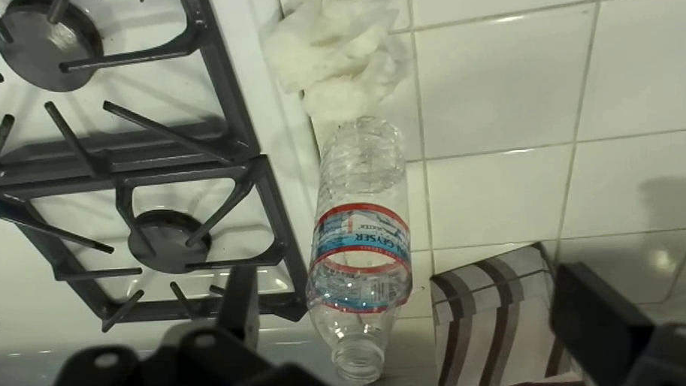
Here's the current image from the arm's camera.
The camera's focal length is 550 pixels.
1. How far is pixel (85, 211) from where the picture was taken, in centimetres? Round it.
Close to 50 centimetres.
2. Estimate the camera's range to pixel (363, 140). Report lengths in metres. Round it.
About 0.39 metres from the camera.
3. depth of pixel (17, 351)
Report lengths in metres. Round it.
I'd say 0.69 metres.
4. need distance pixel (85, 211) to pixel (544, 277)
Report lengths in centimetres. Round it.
Around 42 centimetres, point to point.
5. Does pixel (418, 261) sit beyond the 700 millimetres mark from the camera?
no
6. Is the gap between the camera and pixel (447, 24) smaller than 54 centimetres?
yes
